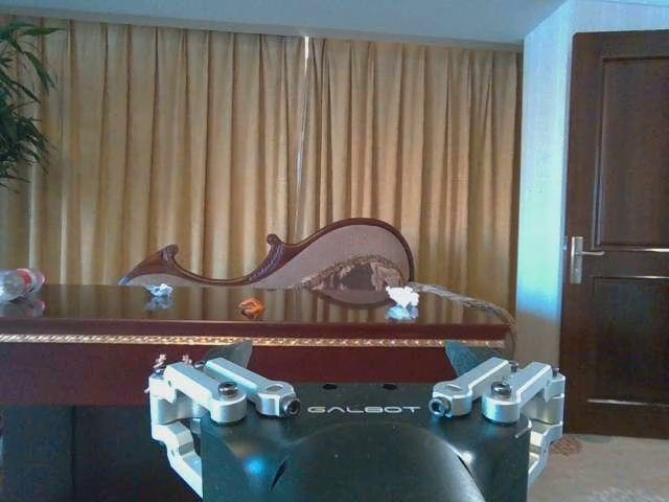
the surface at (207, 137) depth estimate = 2.8m
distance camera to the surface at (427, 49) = 2.9m
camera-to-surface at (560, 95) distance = 2.1m
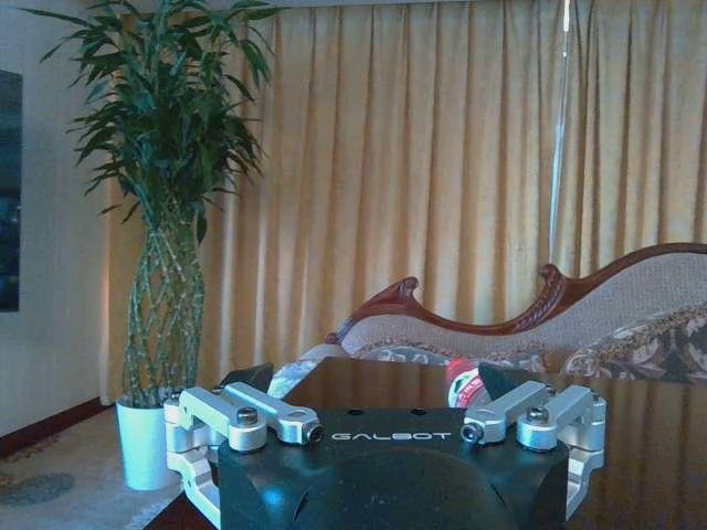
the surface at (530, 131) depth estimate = 2.2m
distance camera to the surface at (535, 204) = 2.2m
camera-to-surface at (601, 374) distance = 1.4m
